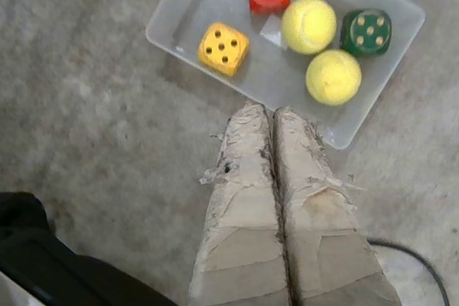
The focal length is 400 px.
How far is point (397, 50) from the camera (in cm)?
45.2
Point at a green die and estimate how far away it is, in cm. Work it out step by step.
Pixel: (365, 40)
Edge pixels: (341, 32), (391, 32)
Size in pixels = 391 - 341 = 50 px
Real size ≈ 5.5 cm
Distance = focal length × real size / size in pixels = 400 × 5.5 / 50 = 44.0 cm
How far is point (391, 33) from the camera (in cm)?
45.5
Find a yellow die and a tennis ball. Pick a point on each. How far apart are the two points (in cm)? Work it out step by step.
Yellow die: at (224, 41), depth ≈ 47.0 cm
Tennis ball: at (310, 15), depth ≈ 45.3 cm
Difference in the image plane ≈ 10.1 cm
Depth difference = 47.0 - 45.3 = 1.7 cm
Total distance = √(difference in the image plane² + depth difference²) = √(10.1² + 1.7²) = 10.2 cm
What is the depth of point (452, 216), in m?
0.531
